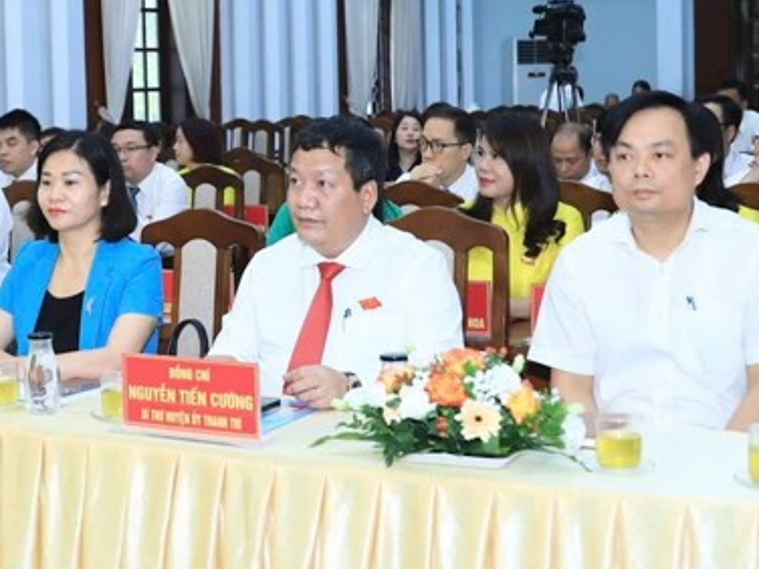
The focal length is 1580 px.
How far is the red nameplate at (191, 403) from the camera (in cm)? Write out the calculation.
Edges: (122, 393), (261, 402)
Real size ≈ 19.6 cm
Apparent size = sqrt((261 - 122)^2 + (402 - 393)^2) = 139 px
Depth = focal length * real size / apparent size = 1580 * 19.6 / 139 = 222.8 cm
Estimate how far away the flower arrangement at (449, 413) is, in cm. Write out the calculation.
Edges: (317, 441), (581, 429)
Real size ≈ 33.0 cm
Apparent size = sqrt((581 - 317)^2 + (441 - 429)^2) = 264 px
Depth = focal length * real size / apparent size = 1580 * 33.0 / 264 = 197.5 cm
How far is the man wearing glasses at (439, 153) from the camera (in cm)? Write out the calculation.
Edges: (462, 109), (437, 188)
Real size ≈ 26.3 cm
Apparent size = sqrt((462 - 437)^2 + (188 - 109)^2) = 83 px
Depth = focal length * real size / apparent size = 1580 * 26.3 / 83 = 500.7 cm
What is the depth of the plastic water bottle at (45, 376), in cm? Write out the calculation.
Edges: (37, 332), (47, 412)
Real size ≈ 12.5 cm
Apparent size = sqrt((47 - 37)^2 + (412 - 332)^2) = 81 px
Depth = focal length * real size / apparent size = 1580 * 12.5 / 81 = 243.8 cm
